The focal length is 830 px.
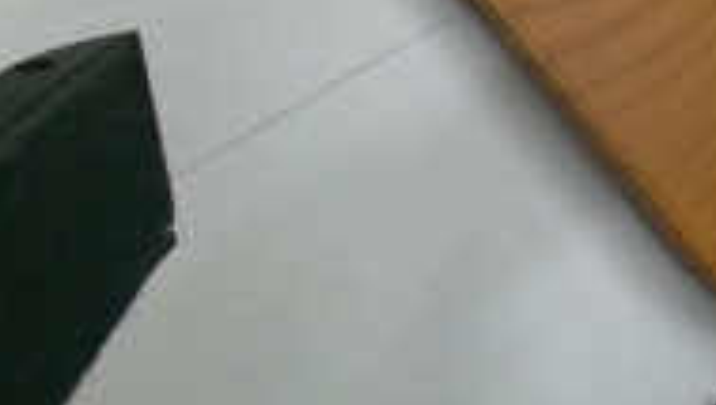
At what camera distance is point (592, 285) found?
0.177m

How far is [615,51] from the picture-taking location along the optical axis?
192 millimetres

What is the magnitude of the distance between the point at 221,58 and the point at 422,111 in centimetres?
4.6

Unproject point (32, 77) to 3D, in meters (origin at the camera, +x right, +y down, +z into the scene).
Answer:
(-0.029, -0.012, 0.081)

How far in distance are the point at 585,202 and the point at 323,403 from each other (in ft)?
0.234

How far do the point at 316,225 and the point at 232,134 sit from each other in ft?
0.089

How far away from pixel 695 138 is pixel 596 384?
63 millimetres

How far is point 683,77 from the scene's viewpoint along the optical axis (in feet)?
0.624

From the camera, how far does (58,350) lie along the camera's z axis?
0.079 m

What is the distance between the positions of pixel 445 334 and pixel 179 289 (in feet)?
0.175

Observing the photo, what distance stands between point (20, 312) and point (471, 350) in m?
0.112

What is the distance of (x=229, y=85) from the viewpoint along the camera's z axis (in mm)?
188

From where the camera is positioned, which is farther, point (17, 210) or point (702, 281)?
point (702, 281)

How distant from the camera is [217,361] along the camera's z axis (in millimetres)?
169

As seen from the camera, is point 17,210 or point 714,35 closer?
point 17,210

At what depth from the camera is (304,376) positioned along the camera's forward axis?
0.169m

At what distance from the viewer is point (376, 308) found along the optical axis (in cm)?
17.3

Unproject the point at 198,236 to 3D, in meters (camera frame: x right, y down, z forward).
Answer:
(-0.031, 0.006, 0.177)

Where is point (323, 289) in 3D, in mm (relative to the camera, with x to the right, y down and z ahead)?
(-6, 18, 174)

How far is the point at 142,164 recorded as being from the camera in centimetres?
8.9
